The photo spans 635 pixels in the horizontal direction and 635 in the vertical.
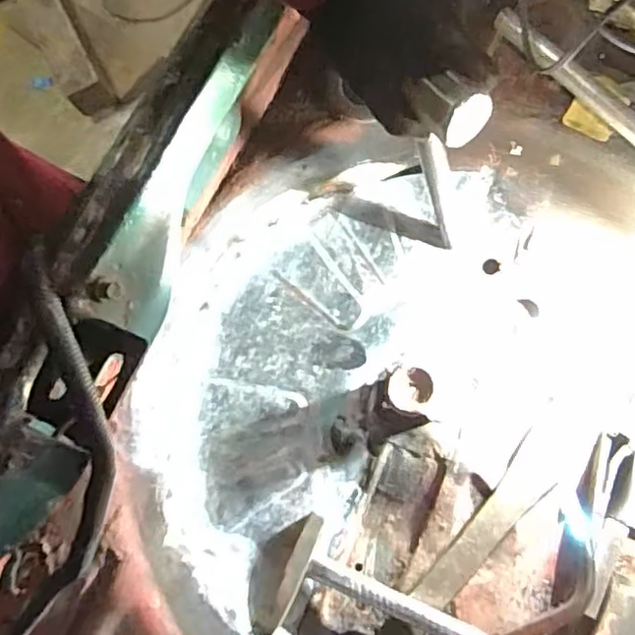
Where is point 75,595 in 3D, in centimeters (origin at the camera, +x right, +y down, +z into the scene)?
(-19.7, 23.2, 58.4)

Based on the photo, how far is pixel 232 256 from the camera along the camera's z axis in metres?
0.762

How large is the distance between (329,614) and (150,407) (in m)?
0.287

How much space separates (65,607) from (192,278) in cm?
32.1

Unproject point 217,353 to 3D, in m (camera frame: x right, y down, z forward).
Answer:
(-0.109, 0.040, 0.759)

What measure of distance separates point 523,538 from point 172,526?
0.371 meters

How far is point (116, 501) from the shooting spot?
61.4 centimetres

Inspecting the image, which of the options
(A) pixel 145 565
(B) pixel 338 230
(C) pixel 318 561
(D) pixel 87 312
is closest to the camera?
(D) pixel 87 312

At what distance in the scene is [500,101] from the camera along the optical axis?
640 mm

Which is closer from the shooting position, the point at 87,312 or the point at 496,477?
the point at 87,312

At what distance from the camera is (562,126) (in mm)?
623

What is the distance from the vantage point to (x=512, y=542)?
661 millimetres

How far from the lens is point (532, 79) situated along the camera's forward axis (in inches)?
25.25

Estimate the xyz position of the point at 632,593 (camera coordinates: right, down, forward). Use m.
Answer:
(0.328, 0.287, 0.611)

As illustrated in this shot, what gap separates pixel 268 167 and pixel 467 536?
45.0 cm

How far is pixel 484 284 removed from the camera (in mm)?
749

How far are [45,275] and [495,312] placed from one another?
1.648 feet

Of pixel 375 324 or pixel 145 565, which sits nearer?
pixel 145 565

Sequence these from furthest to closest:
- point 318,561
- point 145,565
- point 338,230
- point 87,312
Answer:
point 338,230
point 318,561
point 145,565
point 87,312

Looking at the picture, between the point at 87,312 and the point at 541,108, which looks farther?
the point at 541,108

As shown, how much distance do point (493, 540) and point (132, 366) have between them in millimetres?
431

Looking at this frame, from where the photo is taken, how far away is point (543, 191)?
721 millimetres

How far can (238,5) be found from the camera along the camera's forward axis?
41.8 cm
